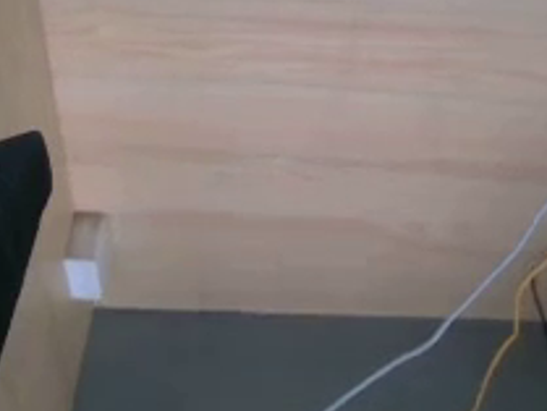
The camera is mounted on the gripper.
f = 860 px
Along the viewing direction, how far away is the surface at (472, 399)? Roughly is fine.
1.21 m
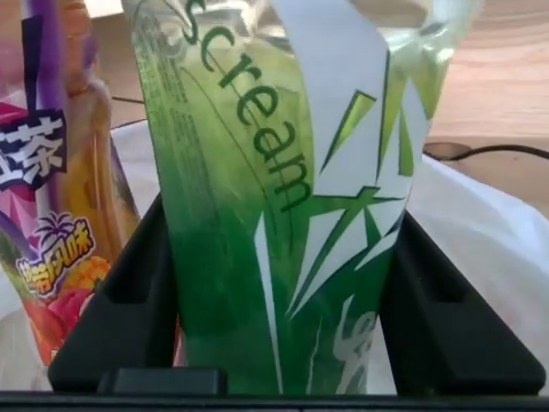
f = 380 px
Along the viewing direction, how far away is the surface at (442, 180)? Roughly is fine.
0.15 m
